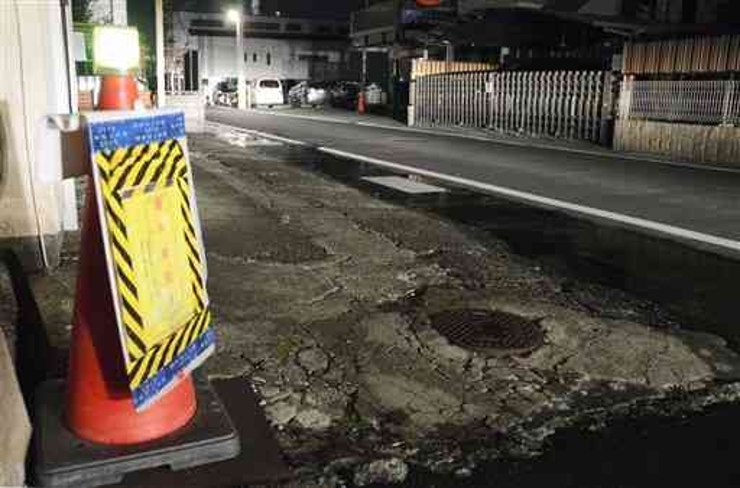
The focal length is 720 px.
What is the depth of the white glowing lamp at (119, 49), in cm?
265.0
